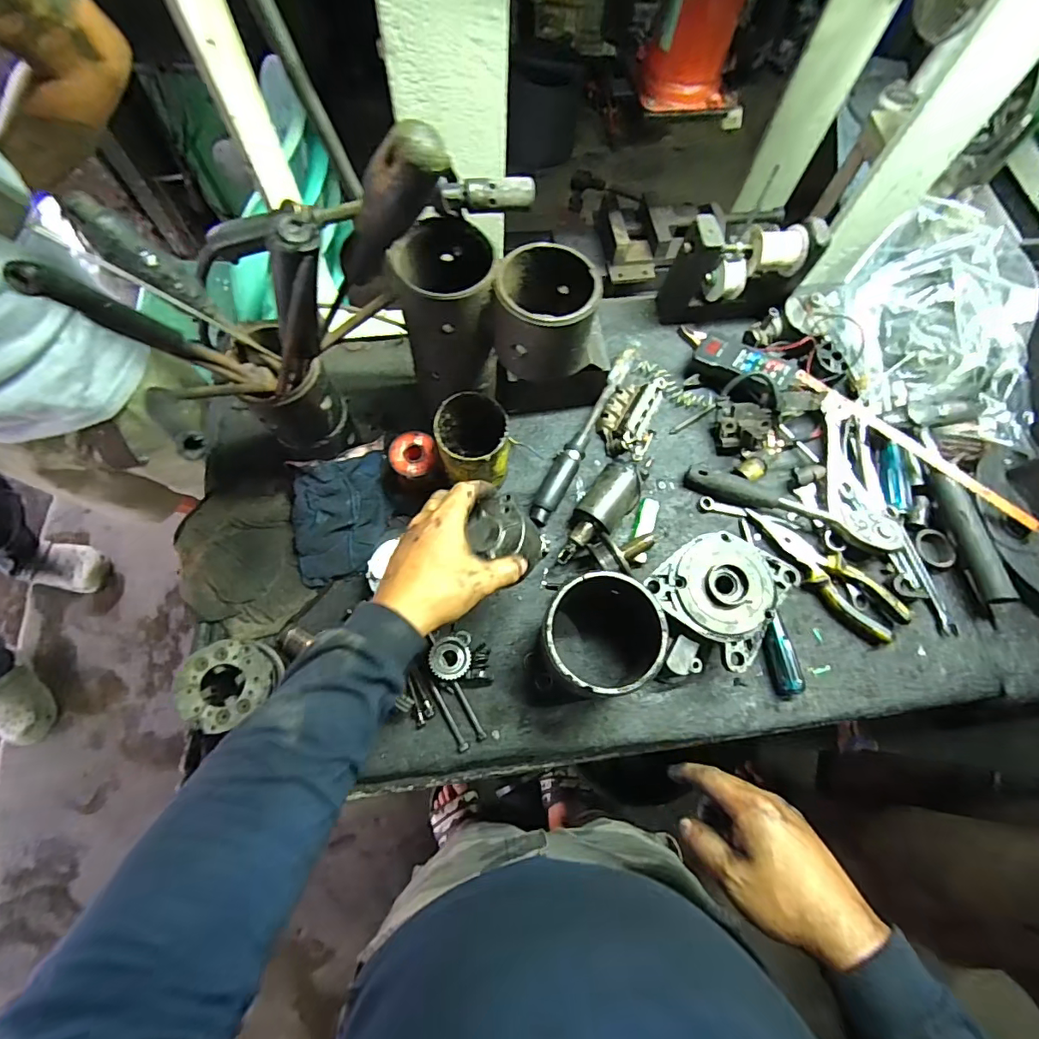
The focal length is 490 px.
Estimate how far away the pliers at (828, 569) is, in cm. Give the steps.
Edge pixels: (746, 514), (891, 630)
Physical size across the line of sight ≈ 21.4 cm
Apparent size = sqrt((891 - 746)^2 + (630 - 514)^2) = 186 px
Distance from the camera = focal length * physical size / apparent size = 490 * 21.4 / 186 = 56.4 cm
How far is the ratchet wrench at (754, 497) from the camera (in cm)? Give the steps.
Edge pixels: (683, 482), (905, 540)
Physical size across the line of sight ≈ 26.8 cm
Apparent size = sqrt((905 - 683)^2 + (540 - 482)^2) = 229 px
Distance from the camera = focal length * physical size / apparent size = 490 * 26.8 / 229 = 57.3 cm
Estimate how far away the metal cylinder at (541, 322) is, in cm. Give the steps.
Edge pixels: (547, 242), (547, 383)
Physical size across the line of sight ≈ 12.7 cm
Apparent size = 383 - 242 = 141 px
Distance from the camera = focal length * physical size / apparent size = 490 * 12.7 / 141 = 44.1 cm
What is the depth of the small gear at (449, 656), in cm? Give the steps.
Edge pixels: (449, 635), (449, 682)
Physical size across the line of sight ≈ 4.9 cm
Apparent size = 682 - 635 = 47 px
Distance from the camera = focal length * physical size / apparent size = 490 * 4.9 / 47 = 51.1 cm
